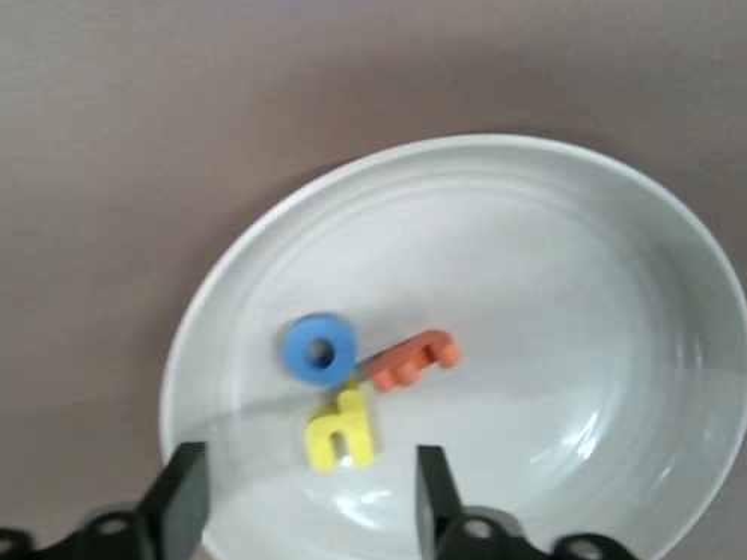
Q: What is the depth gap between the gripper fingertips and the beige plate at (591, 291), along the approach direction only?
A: The approach-axis offset between the TCP and the beige plate at (591, 291) is 4.1 centimetres.
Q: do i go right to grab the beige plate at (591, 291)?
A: Yes.
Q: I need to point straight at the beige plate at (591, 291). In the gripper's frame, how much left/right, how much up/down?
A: The alignment correction needed for the beige plate at (591, 291) in the end effector's frame is 9.3 centimetres right and 4.5 centimetres up.
